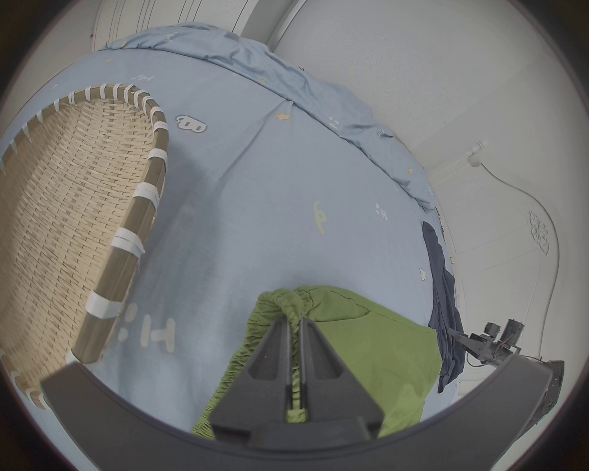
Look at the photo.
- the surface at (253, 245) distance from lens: 16.1 cm
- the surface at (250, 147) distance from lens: 21.0 cm
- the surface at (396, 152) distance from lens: 49.0 cm
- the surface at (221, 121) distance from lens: 20.1 cm
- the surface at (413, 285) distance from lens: 31.3 cm
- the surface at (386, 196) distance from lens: 40.0 cm
